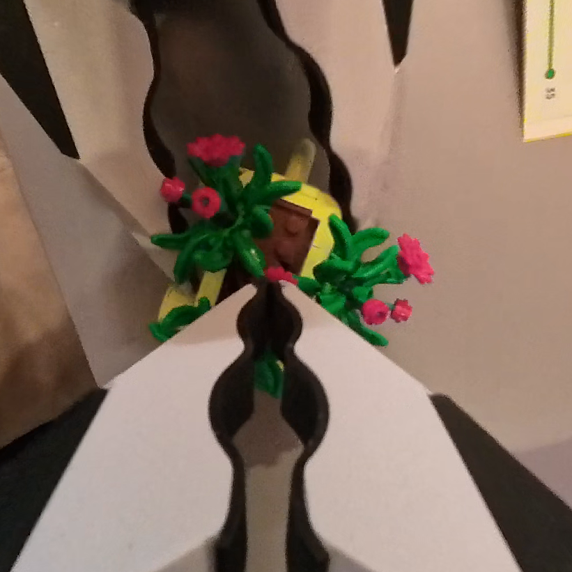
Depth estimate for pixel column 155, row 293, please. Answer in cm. Approximately 22.6 cm.
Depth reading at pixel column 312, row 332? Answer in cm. Approximately 11.1 cm.
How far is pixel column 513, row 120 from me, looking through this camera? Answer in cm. It's roughly 20.7 cm from the lens.
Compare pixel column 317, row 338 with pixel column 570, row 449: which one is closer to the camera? It looks like pixel column 317, row 338 is nearer.
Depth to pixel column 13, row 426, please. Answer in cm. Maybe 34.3 cm.
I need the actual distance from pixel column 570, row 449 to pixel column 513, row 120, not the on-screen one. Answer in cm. It's about 12.5 cm.
